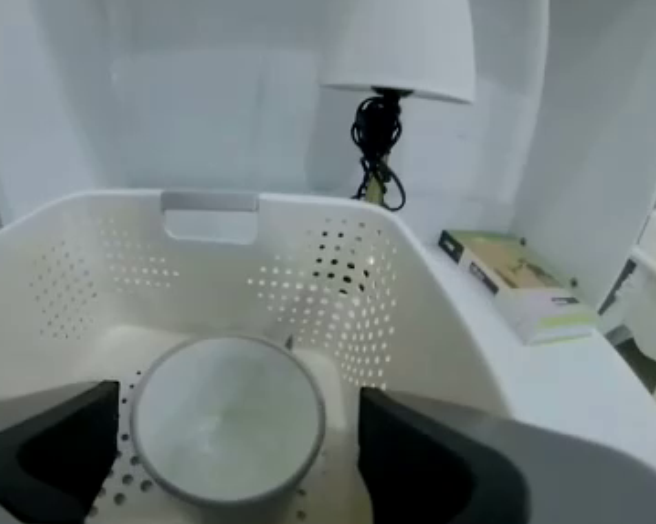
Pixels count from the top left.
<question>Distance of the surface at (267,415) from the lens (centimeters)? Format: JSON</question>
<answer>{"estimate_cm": 10.7}</answer>
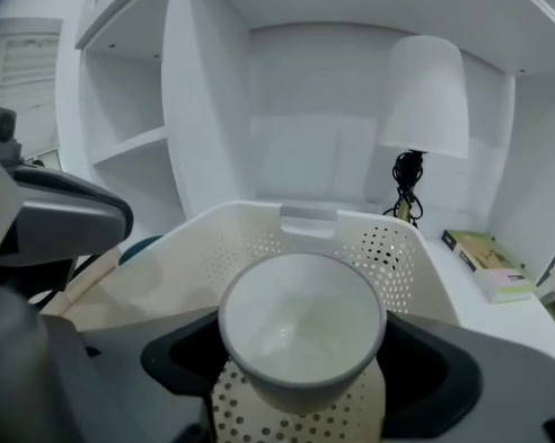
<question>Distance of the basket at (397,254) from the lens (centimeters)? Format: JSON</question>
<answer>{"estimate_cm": 16.7}</answer>
